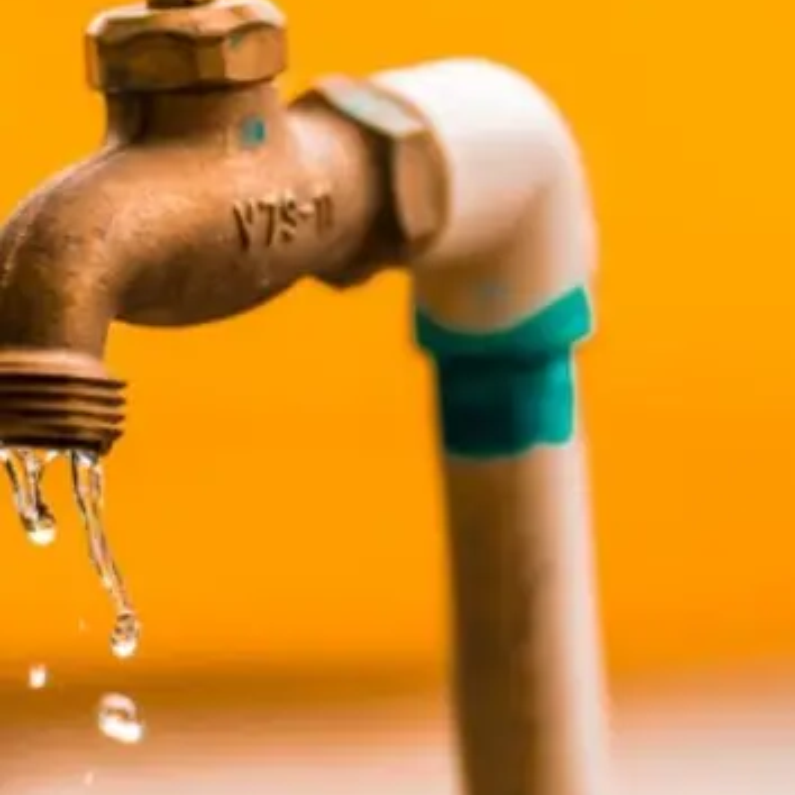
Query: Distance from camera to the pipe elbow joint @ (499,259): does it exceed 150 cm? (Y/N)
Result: N
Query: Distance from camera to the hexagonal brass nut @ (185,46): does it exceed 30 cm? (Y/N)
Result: Y
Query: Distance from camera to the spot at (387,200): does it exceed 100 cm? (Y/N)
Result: N
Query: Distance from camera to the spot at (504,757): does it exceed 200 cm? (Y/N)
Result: N
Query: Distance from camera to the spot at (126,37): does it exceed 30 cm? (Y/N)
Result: Y
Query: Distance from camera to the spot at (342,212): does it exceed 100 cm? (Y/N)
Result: N
